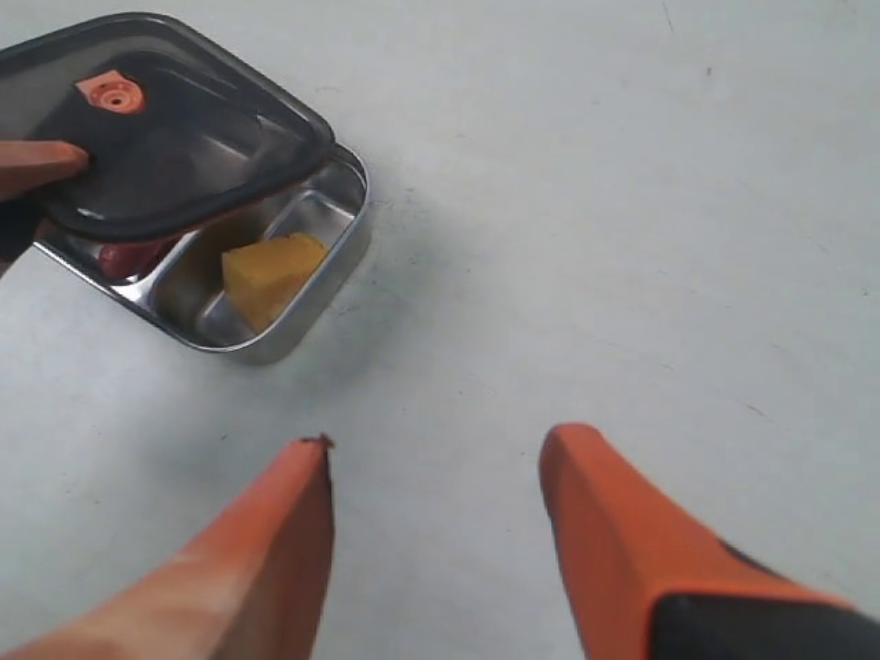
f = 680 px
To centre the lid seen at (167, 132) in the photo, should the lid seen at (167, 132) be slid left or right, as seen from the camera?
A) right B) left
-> A) right
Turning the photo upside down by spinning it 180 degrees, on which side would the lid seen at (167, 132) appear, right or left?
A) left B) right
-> B) right
